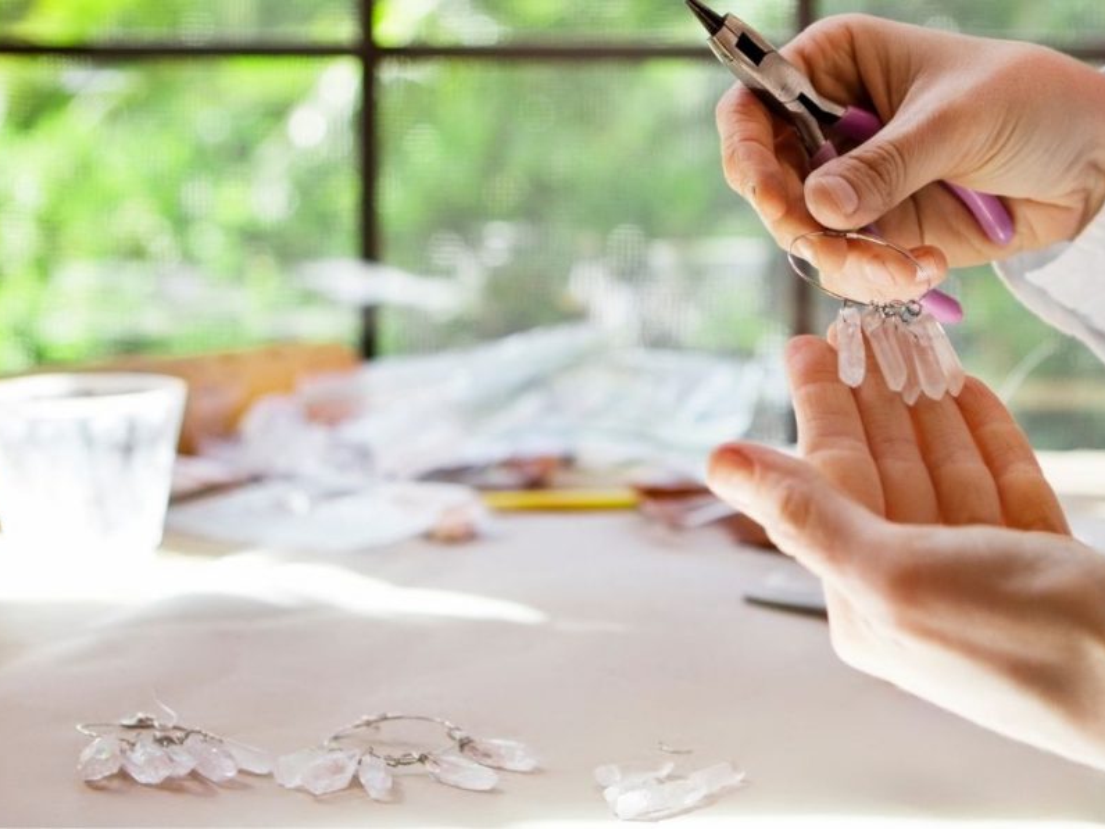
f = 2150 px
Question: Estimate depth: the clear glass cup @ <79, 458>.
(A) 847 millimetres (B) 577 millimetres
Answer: A

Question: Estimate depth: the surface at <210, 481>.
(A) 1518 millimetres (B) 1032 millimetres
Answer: B

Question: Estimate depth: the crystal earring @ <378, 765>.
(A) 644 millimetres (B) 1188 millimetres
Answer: A

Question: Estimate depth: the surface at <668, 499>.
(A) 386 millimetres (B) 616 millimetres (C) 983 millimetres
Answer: C

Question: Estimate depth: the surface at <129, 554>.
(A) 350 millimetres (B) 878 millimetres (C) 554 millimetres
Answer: B

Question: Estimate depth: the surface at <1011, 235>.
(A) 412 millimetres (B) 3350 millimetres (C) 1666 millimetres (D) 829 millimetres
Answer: D

